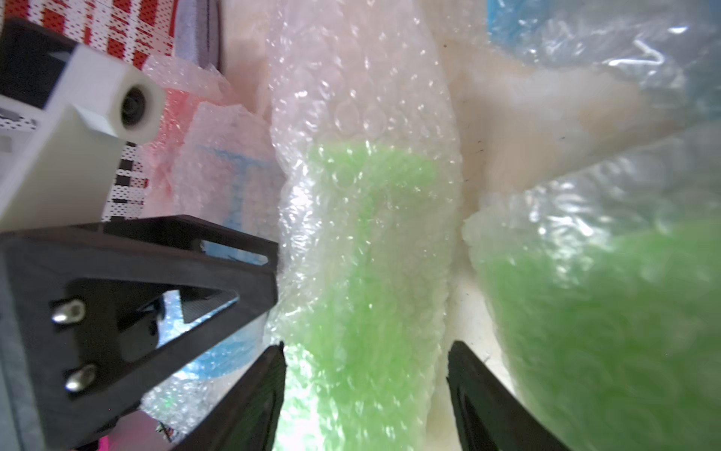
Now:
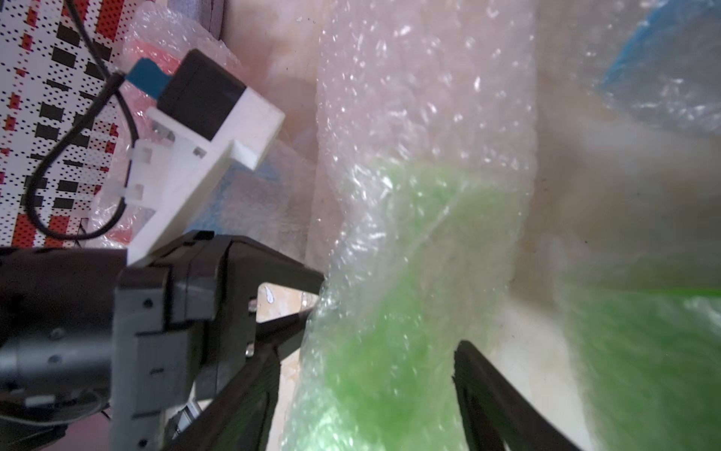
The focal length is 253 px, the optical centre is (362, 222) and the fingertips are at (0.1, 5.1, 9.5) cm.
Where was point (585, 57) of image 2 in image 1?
[466, 18]
